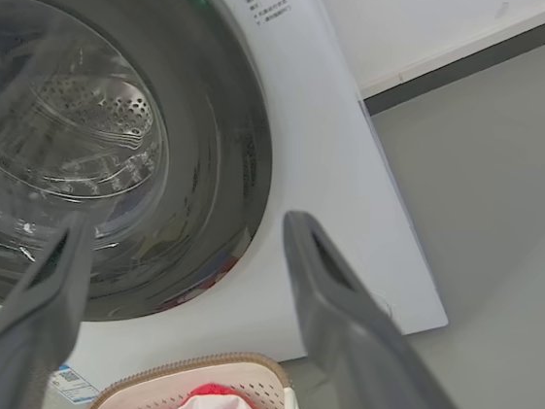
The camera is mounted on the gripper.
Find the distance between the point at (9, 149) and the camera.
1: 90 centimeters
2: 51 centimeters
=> 2
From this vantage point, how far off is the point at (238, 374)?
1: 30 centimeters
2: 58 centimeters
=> 2
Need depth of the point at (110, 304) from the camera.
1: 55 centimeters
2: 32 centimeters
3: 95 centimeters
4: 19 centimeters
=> 1
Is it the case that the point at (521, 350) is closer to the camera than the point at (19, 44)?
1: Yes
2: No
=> 2
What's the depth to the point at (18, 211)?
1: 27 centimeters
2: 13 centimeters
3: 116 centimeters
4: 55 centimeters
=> 4
